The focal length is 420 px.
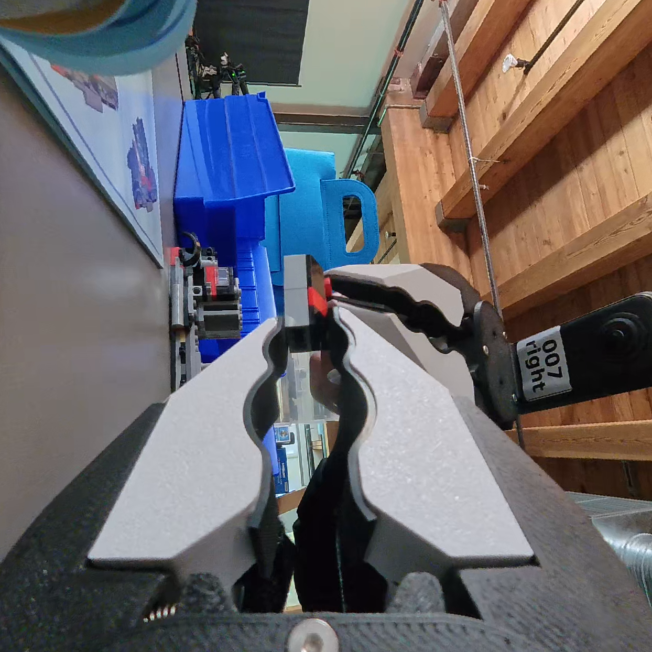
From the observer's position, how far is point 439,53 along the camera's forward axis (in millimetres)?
4699

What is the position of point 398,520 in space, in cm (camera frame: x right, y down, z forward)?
(1.2, 3.2, 6.6)

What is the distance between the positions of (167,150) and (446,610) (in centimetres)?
36.7

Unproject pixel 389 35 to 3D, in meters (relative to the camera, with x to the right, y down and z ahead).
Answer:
(0.626, -2.887, 4.585)

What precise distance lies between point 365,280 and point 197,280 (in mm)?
180

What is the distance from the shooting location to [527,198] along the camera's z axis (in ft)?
12.549

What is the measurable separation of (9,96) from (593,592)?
132mm

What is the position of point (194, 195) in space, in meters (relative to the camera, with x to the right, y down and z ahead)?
(-0.112, -0.106, 0.361)

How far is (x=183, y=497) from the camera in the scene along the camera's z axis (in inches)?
2.74

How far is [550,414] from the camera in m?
3.492

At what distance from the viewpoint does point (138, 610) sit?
0.174 feet

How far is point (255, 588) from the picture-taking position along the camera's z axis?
133mm

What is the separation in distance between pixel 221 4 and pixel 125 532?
477.9 centimetres

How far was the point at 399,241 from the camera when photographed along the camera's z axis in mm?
4815

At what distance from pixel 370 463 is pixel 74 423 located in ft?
0.249

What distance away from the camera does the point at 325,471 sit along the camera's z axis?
157mm

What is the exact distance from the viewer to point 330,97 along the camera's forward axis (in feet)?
17.034
